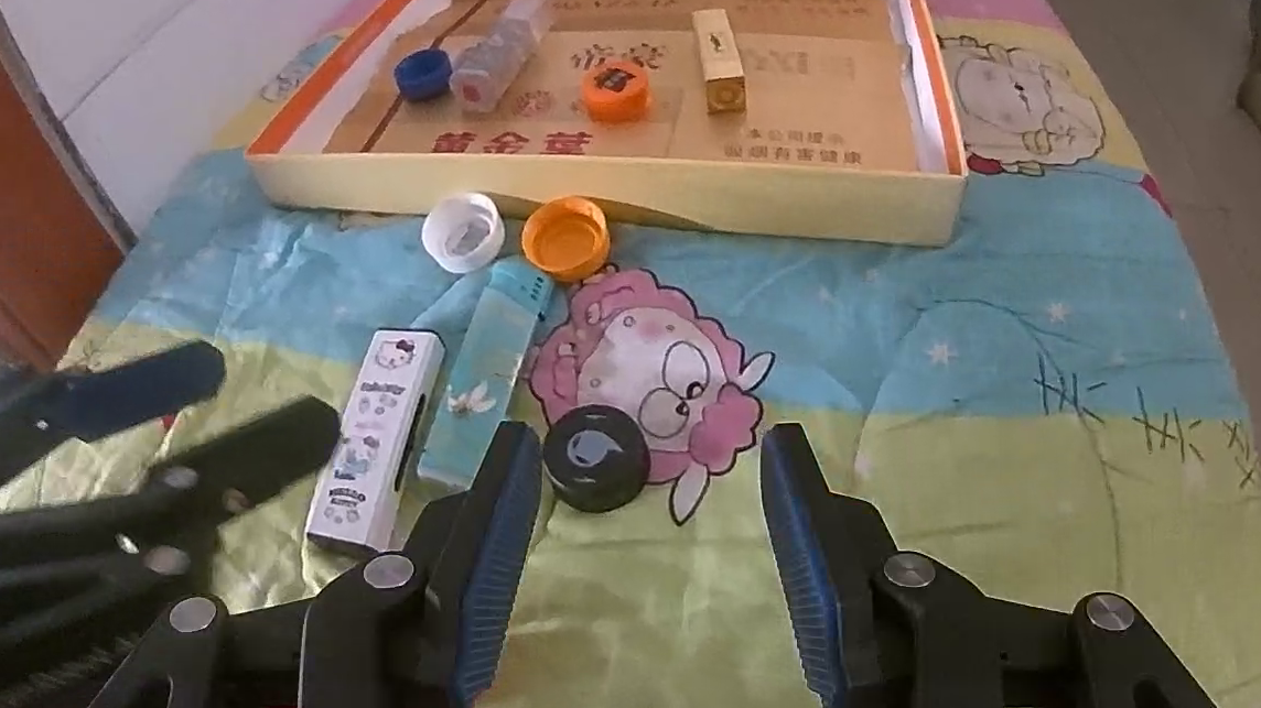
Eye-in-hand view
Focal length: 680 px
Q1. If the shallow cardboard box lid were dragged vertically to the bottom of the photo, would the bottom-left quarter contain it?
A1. yes

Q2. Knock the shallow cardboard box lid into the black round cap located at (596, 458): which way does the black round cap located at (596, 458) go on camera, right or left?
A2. right

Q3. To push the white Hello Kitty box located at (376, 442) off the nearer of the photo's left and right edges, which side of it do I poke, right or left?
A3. right

